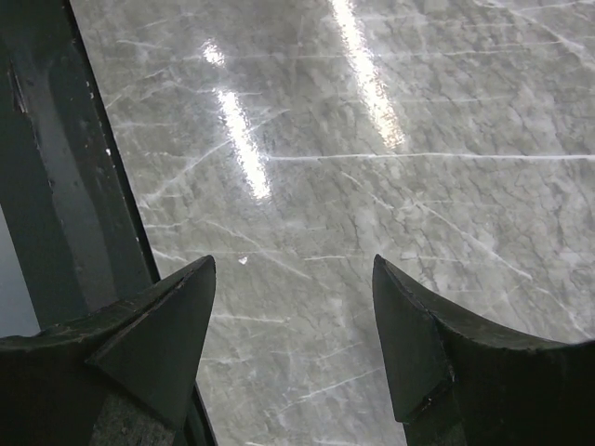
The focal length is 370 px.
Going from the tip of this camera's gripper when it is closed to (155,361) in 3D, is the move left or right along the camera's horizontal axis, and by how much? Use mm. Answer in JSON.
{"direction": "left", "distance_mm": 32}

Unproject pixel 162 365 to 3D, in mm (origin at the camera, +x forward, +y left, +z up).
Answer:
(95, 37, -38)

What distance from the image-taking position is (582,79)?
9.71 inches

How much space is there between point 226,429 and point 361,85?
0.29 meters

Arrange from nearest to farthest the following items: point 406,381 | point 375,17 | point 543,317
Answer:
1. point 406,381
2. point 543,317
3. point 375,17

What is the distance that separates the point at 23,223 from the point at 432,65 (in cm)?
36.4

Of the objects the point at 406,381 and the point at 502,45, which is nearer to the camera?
the point at 406,381

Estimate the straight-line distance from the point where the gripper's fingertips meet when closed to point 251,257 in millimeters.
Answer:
143

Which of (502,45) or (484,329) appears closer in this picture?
(484,329)

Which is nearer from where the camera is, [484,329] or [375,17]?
[484,329]

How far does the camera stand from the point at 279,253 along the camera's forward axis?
0.28m

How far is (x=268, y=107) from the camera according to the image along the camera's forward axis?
0.936ft

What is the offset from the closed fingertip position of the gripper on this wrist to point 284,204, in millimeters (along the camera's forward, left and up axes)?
(133, 10, 31)

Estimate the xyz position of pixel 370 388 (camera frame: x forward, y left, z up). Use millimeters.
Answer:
(270, -49, -125)

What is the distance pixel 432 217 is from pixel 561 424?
0.753ft

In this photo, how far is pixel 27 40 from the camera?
32.0 centimetres

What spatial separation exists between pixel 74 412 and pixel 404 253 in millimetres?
233

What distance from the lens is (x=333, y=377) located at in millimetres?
275

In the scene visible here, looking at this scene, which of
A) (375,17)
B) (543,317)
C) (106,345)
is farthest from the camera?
(375,17)

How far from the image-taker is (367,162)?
0.891ft

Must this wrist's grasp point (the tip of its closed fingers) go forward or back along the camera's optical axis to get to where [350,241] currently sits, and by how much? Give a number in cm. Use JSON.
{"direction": "forward", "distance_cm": 12.4}

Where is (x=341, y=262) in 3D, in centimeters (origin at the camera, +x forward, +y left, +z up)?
(27.4, -2.8, -3.1)

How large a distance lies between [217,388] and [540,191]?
28.3cm

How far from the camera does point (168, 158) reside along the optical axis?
300mm

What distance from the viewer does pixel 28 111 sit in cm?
31.9

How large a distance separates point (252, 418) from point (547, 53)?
0.34 metres

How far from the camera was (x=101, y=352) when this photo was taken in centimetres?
6.7
